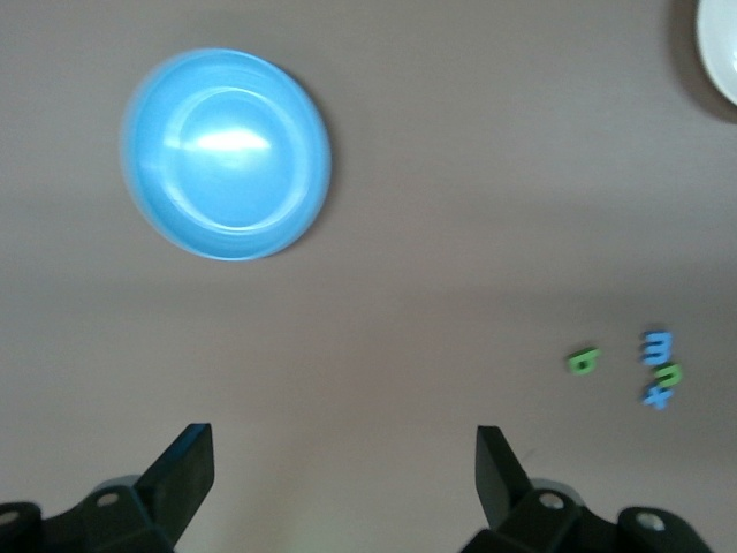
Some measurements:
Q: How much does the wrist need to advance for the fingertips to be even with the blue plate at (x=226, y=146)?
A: That'd be 11.7 in.
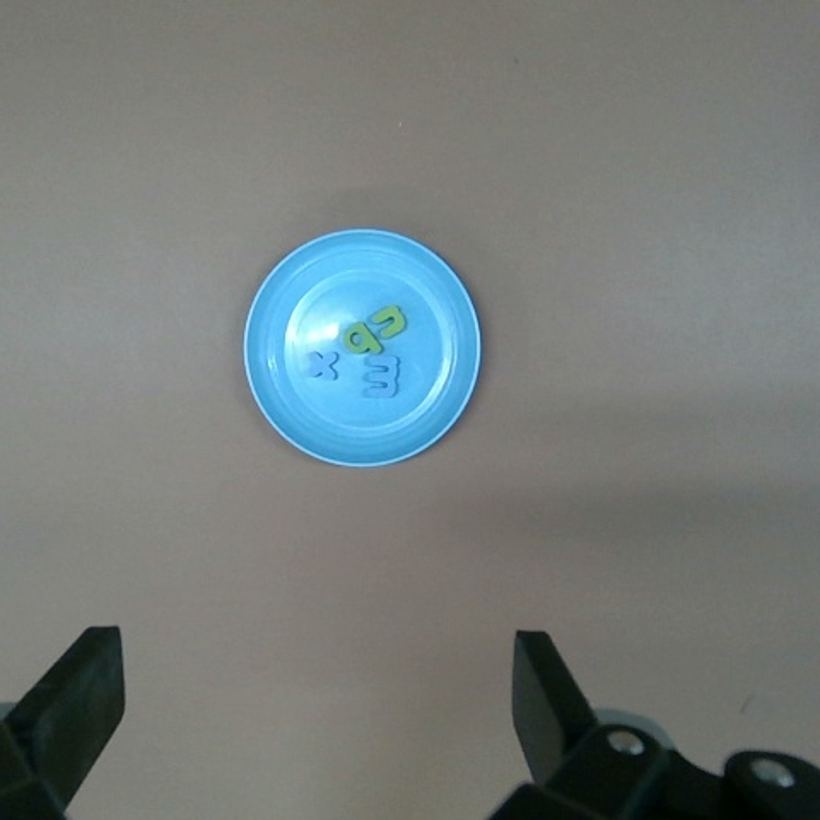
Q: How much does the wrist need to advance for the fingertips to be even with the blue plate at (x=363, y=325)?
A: That'd be 16.4 in.
